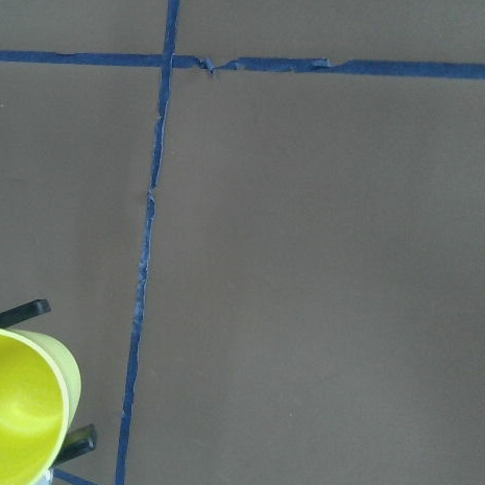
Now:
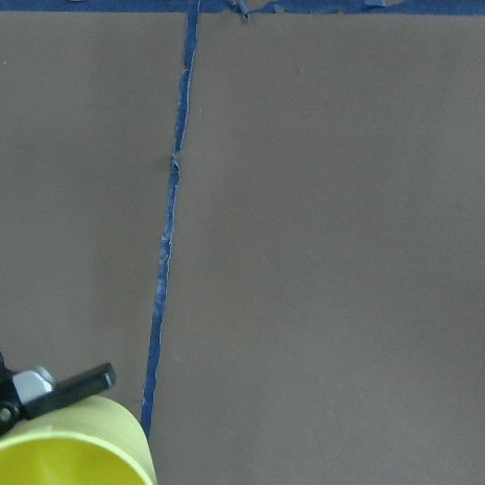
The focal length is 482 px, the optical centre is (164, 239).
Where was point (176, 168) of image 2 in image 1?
[152, 202]
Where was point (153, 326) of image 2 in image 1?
[132, 345]
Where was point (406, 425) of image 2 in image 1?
[355, 436]
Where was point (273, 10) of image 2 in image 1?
[235, 68]
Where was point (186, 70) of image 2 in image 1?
[160, 117]
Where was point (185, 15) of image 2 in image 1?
[159, 69]
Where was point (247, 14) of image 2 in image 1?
[213, 70]
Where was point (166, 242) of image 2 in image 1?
[143, 268]
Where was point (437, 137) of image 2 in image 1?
[376, 180]
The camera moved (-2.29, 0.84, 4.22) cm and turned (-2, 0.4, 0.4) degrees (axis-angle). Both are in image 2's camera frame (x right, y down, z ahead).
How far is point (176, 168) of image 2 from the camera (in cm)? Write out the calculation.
Same point in image 1: (152, 202)
Lens distortion: small
Without the rotation = (152, 202) rotated by (2, -0.4, -0.4) degrees = (148, 185)
Parallax in x = 148 - 176 = -28 px
Pixels from centre = 148 - 164 = -16 px
Depth = (focal length * move right - pixels from centre * move ahead) / parallax = (482 * (-2.29) - (-16) * 4.22) / (-28) = (-1103.78 - (-67.52)) / (-28) = -1036.26 / (-28) = 37.0 cm
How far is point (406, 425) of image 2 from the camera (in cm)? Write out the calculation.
Same point in image 1: (355, 436)
Lens distortion: small
Without the rotation = (355, 436) rotated by (2, -0.4, -0.4) degrees = (350, 415)
Parallax in x = 350 - 406 = -56 px
Pixels from centre = 350 - 164 = 186 px
Depth = (focal length * move right - pixels from centre * move ahead) / parallax = (482 * (-2.29) - 186 * 4.22) / (-56) = (-1103.78 - 784.92) / (-56) = -1888.7 / (-56) = 33.7 cm
